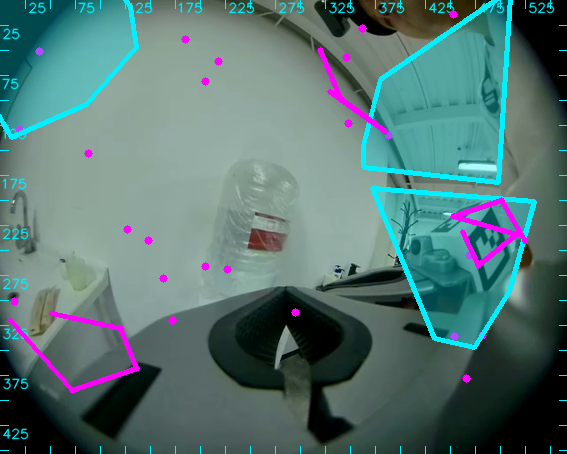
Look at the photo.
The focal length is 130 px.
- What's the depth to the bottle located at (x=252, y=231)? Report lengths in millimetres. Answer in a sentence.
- The camera is 340 mm from the bottle located at (x=252, y=231).
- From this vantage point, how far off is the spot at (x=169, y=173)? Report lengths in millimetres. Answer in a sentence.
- That's 370 mm.
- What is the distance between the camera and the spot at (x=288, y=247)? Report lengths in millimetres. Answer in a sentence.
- It's roughly 687 mm from the lens.
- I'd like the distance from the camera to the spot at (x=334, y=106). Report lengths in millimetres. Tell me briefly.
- 793 mm or so.
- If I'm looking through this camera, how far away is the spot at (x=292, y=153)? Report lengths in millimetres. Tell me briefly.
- Looks like 638 mm.
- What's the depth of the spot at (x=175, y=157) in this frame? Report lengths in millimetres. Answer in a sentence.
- It's 373 mm away.
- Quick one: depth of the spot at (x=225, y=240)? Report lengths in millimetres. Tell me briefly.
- Estimated at 335 mm.
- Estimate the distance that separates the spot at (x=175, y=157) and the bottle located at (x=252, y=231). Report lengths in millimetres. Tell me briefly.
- 404 mm or so.
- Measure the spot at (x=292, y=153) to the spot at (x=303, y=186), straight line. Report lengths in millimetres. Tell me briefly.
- Looks like 185 mm.
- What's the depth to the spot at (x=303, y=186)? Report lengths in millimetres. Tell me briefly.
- Maybe 699 mm.
